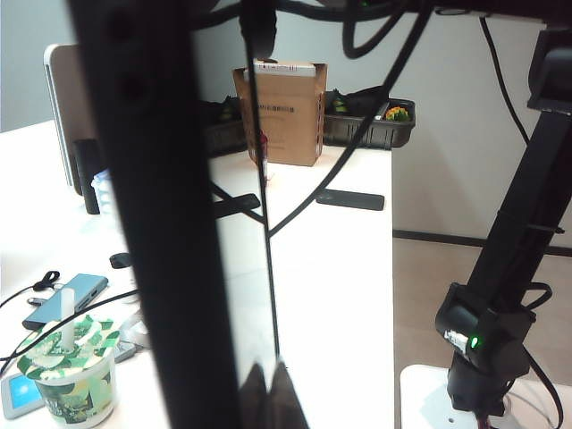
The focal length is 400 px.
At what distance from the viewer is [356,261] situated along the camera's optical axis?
0.743 m

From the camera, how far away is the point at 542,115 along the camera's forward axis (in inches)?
14.02

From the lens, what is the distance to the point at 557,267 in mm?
2118

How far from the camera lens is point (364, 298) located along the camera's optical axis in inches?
25.29

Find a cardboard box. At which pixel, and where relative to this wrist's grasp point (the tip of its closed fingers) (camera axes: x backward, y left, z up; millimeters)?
(286, 113), offset (-1105, 12, 341)

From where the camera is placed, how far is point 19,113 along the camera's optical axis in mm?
2229

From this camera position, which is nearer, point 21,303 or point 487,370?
point 487,370

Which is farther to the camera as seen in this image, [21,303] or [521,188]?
[21,303]

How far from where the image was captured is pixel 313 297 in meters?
0.642

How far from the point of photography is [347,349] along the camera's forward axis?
541 mm

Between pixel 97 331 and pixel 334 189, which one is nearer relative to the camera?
pixel 97 331

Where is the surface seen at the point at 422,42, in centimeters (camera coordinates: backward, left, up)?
(-185.1, -58.4, 78.6)

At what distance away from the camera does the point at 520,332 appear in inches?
15.58

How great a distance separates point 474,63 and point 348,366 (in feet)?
5.802

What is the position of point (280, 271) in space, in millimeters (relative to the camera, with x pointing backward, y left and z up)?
(-708, 23, -98)

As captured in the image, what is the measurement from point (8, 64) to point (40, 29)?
28.8 centimetres

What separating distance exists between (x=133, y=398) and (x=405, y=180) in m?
1.917

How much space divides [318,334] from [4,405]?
14.69 inches

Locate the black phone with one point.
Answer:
[234,206]
